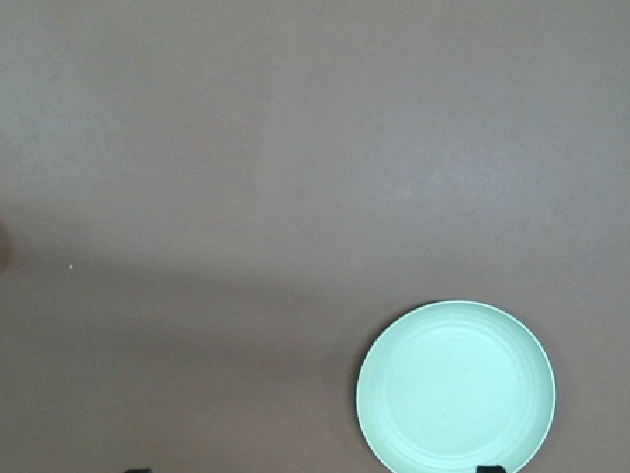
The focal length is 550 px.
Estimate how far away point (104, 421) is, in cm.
65.3
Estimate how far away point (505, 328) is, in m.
0.615
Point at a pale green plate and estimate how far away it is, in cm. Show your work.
Pixel: (456, 382)
Endpoints: (363, 433), (546, 357)
Size in the image = sqrt((546 - 363)**2 + (433 - 357)**2) = 198 px
Real size ~ 22.5 cm
Distance = focal length * real size / size in the image = 550 * 22.5 / 198 = 62.5 cm
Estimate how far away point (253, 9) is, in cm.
59.8
